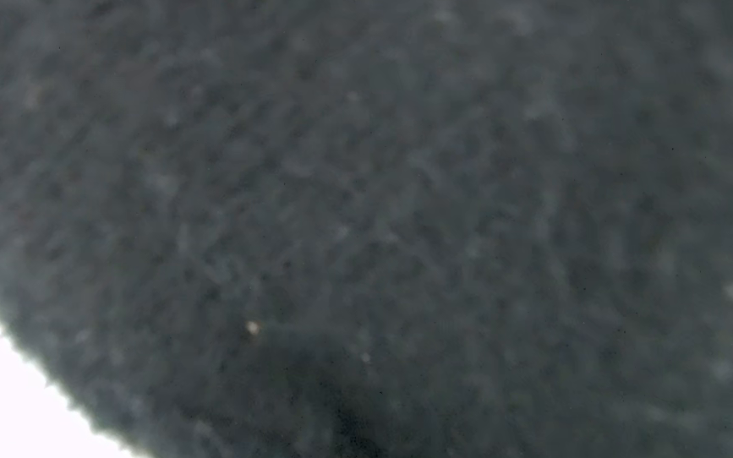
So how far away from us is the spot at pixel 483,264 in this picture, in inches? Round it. I'd estimate 3in.
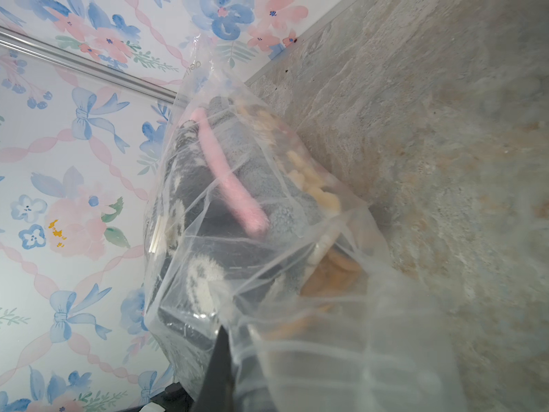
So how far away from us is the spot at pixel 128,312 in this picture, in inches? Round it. I'd estimate 27in.
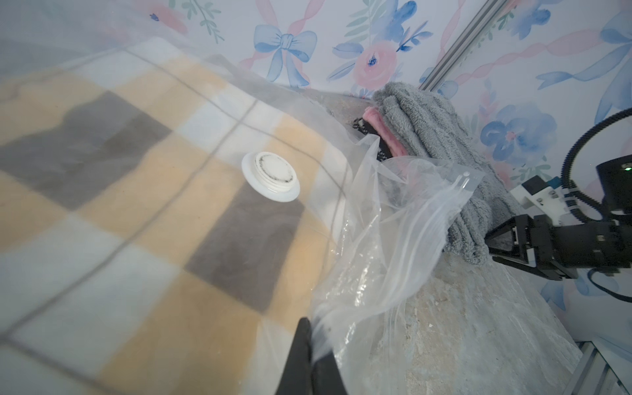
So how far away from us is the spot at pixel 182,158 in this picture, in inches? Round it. I'd estimate 7in.
